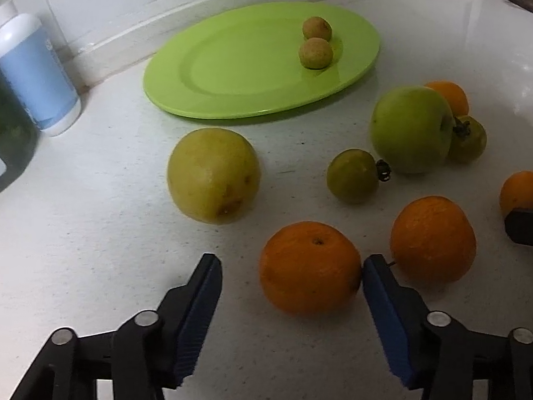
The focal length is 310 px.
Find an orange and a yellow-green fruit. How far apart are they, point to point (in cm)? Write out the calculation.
Orange: pixel (310, 267), depth ≈ 10.9 cm
Yellow-green fruit: pixel (213, 174), depth ≈ 13.4 cm
Difference across the image ≈ 5.4 cm
Depth difference = 13.4 − 10.9 = 2.5 cm
Total distance = √(difference across the image² + depth difference²) = √(5.4² + 2.5²) = 6.0 cm
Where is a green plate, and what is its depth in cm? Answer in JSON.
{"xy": [245, 92], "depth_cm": 23.1}
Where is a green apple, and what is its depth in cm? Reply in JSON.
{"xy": [409, 130], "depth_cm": 14.2}
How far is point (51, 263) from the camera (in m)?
0.16
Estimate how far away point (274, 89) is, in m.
0.23
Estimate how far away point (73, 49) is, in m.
0.27
